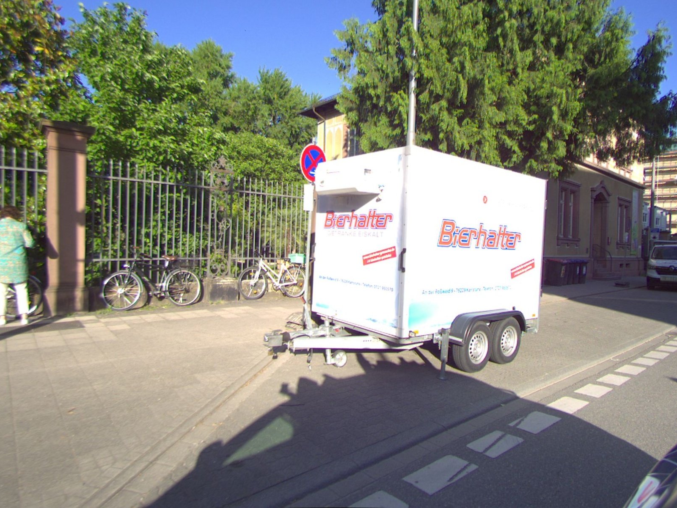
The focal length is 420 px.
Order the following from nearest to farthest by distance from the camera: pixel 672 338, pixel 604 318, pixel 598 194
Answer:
pixel 672 338 → pixel 604 318 → pixel 598 194

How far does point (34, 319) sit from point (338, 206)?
5.06m

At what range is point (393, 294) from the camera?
4.76m

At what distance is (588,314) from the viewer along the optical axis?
32.3 feet

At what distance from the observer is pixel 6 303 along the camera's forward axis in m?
6.31

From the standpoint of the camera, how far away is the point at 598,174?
72.5 feet

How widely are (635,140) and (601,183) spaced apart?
1009cm

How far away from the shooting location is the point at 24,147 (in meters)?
8.17

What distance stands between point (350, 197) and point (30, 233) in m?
5.16

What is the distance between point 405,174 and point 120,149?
854 cm

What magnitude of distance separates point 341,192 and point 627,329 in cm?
666

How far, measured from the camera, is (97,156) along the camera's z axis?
29.8ft

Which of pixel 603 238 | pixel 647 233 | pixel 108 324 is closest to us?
pixel 108 324

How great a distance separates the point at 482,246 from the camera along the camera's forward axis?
544cm

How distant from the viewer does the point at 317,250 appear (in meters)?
5.94

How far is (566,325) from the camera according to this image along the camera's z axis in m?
8.36

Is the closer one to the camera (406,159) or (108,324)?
(406,159)

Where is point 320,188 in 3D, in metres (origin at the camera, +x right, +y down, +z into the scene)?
(-0.23, -0.80, 5.29)

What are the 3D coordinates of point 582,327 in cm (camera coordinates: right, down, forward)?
(477, 137, 825)

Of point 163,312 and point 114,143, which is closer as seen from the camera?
point 163,312

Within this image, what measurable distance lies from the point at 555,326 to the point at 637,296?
8.06 m

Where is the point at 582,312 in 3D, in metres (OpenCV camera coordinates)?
(5.89, 1.36, 10.15)

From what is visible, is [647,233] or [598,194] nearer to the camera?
[598,194]
